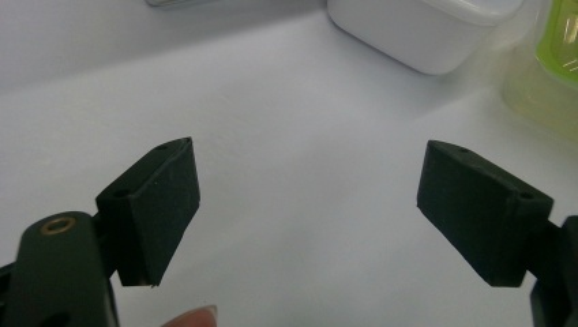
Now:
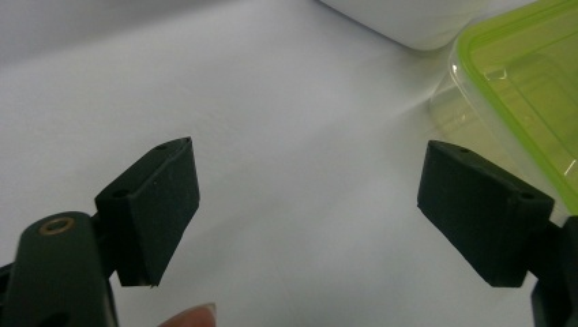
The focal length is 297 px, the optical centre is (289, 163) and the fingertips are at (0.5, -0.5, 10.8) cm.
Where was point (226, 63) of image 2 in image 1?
[255, 81]
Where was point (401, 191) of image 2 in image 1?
[407, 195]
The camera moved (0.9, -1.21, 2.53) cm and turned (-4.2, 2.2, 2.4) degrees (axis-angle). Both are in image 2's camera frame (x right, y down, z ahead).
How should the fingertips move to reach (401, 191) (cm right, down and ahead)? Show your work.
In image 1: (407, 195)
Lens distortion: small
Without the rotation = (407, 195) rotated by (4.2, -2.2, -2.4) degrees = (394, 168)
Shift in y = 168 - 191 = -23 px
Pixels from centre = 168 - 163 = 5 px
Depth = (focal length · move down - pixels from centre · move ahead) / shift = (297 · (-1.21) - 5 · 2.53) / (-23) = (-359.37 - 12.65) / (-23) = -372.02 / (-23) = 16.2 cm
Right of the camera = (x - centre x) · depth / focal length = (401 - 289) · 16.2 / 297 = 6.1 cm
Down from the camera = (y - centre y) · depth / focal length = (191 - 163) · 16.2 / 297 = 1.5 cm
From the fingertips = (right, down, depth) - fingertips = (6.1, 1.5, 16.2) - (0.5, -0.5, 10.8) = (5.6, 2.0, 5.4) cm
Is that point where the fingertips would close? no
